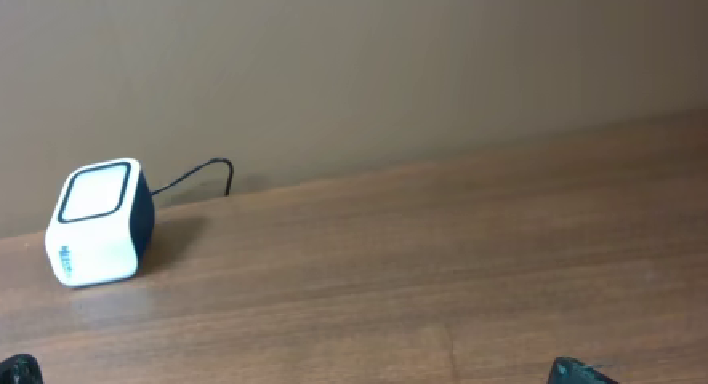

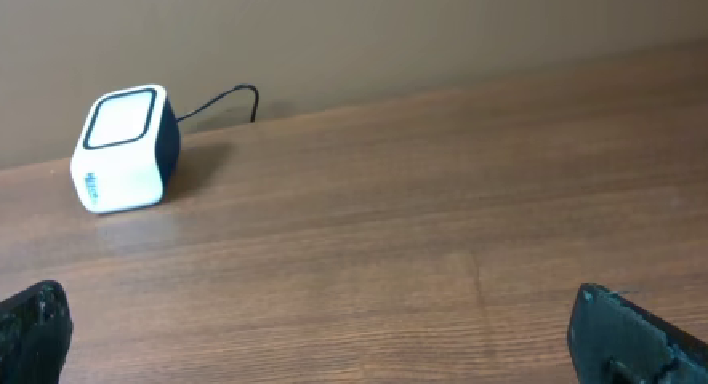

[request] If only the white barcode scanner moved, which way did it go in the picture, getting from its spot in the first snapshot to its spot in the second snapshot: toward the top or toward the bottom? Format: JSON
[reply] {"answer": "toward the top"}
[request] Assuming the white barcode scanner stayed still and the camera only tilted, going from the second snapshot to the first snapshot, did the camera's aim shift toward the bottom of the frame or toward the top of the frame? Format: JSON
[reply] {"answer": "toward the top of the frame"}
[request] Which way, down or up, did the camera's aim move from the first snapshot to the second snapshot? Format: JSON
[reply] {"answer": "down"}
